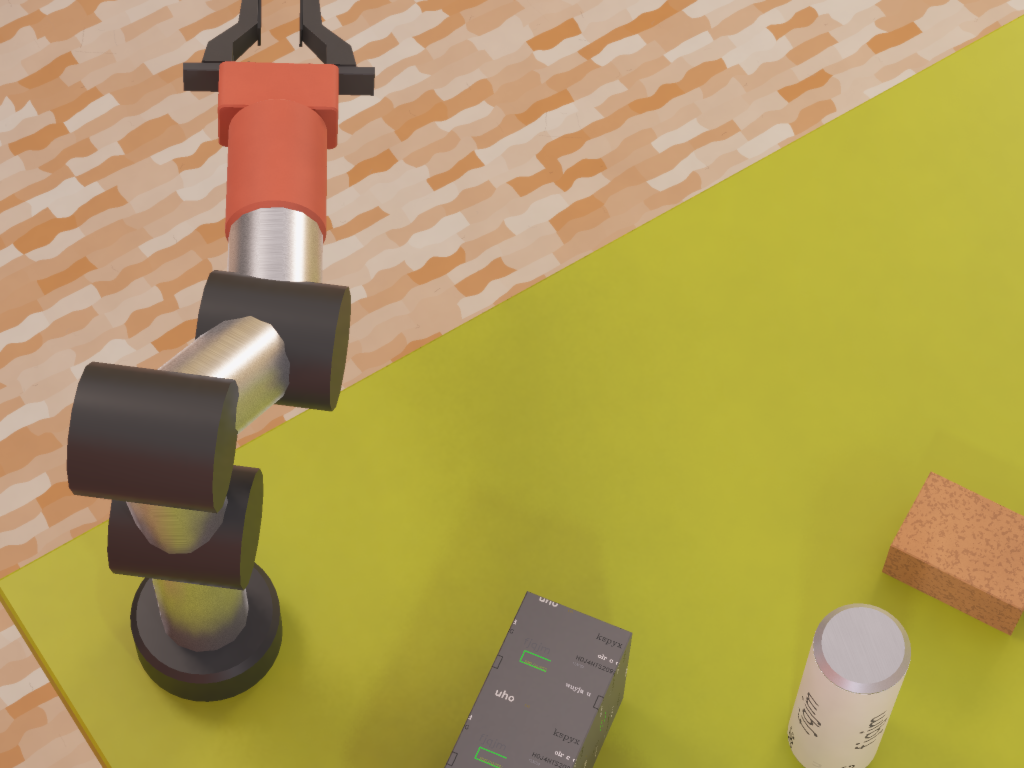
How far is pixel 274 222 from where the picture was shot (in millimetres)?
1407

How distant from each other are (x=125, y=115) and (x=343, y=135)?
0.217 m

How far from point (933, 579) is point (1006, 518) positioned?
0.187 feet

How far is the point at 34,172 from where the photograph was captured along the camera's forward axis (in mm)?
2572

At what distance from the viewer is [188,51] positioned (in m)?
2.647

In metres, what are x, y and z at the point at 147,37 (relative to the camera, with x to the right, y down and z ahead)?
(-0.367, -0.349, 2.655)

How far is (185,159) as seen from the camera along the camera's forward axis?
8.474 ft

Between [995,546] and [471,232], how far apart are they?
41.98 inches

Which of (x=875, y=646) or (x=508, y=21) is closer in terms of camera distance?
(x=875, y=646)

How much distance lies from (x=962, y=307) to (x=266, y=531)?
46.6 centimetres

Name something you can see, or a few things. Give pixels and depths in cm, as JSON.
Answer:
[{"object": "can", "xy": [848, 687], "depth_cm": 141.4}]

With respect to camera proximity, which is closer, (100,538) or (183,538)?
(183,538)

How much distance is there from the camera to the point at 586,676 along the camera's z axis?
4.768ft

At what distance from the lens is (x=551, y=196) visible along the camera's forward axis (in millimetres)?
2570

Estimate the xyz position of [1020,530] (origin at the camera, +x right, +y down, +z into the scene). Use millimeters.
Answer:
(302, 87, 1567)

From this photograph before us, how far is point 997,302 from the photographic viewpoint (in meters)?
1.689

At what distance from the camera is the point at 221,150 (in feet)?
8.494

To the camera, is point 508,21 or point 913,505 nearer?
point 913,505
